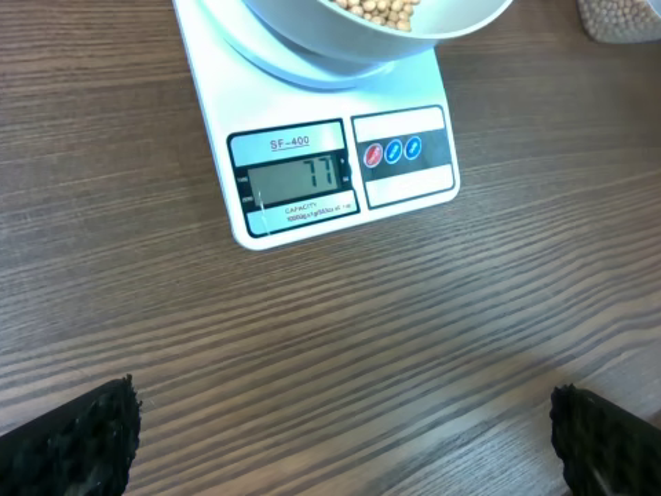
- Lateral offset, tool tip to the white scale at 332,132?
- left 0.014m
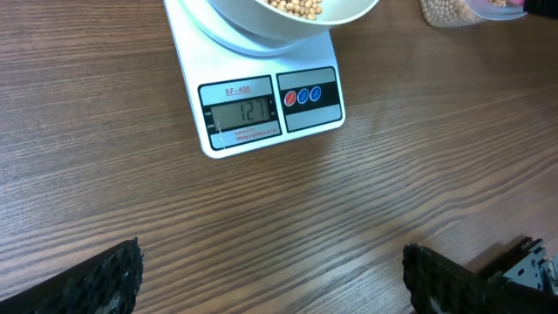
- Lateral offset, tool tip to the scale display at 235,114?
Options: right 0.038m | left 0.038m
- left 0.038m
